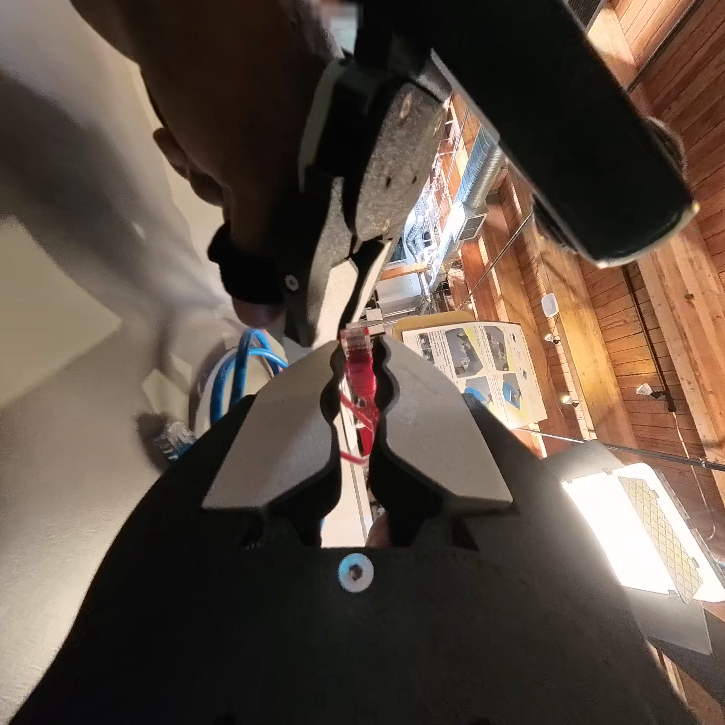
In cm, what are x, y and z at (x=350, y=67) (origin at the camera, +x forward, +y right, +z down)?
(8.2, -0.3, -7.9)

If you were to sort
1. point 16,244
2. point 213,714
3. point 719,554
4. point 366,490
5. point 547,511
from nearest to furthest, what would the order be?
point 213,714, point 547,511, point 16,244, point 366,490, point 719,554

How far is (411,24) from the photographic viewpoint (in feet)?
0.264

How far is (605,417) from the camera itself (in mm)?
3246

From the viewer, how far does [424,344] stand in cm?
75.5

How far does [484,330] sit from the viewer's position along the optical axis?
31.44 inches

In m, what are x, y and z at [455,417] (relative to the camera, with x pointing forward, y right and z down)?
(0.086, 0.026, 0.015)

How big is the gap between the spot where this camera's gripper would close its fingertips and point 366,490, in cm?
67.7

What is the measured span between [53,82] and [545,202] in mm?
175

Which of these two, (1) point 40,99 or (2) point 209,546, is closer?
(2) point 209,546

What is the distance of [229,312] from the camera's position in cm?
21.2

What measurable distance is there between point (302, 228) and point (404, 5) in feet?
0.198

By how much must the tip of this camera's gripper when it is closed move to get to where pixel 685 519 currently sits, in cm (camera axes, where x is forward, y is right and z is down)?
(37.0, 54.7, 27.3)

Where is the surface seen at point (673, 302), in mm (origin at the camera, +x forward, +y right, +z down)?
(2161, 2212, -425)

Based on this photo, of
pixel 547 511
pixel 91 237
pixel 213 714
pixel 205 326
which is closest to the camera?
pixel 213 714

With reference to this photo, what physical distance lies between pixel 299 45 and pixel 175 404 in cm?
13.8

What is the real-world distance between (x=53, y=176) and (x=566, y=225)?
16.6cm

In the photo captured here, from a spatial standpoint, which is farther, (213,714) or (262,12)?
(262,12)

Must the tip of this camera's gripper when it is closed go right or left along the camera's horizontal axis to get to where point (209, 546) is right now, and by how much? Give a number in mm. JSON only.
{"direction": "left", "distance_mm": 28}

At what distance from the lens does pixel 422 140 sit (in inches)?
4.50

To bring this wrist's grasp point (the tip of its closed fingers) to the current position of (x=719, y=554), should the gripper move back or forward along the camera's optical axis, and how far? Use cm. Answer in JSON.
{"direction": "forward", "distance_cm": 170.4}

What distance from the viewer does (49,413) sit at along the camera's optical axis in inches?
3.41

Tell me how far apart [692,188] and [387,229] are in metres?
3.374

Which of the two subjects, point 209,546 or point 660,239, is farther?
point 660,239

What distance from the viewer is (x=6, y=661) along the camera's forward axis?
68 millimetres

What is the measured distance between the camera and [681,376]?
7.177ft

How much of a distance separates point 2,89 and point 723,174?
11.031ft
